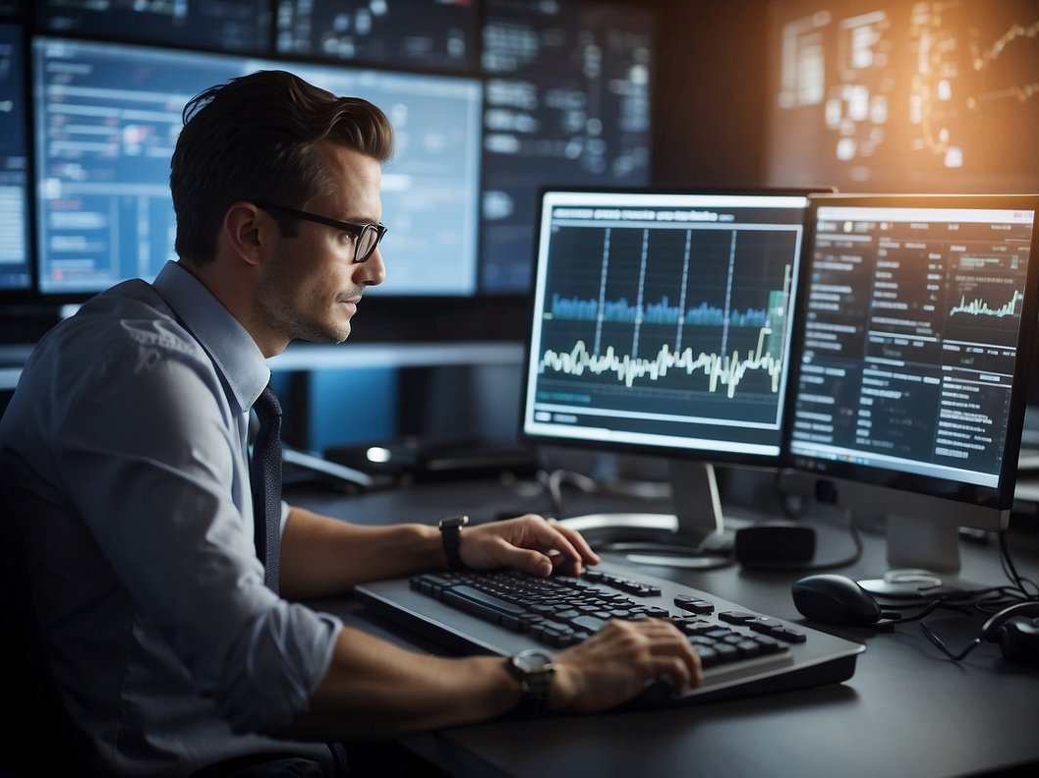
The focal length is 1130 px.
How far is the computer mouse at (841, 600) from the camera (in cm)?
117.0
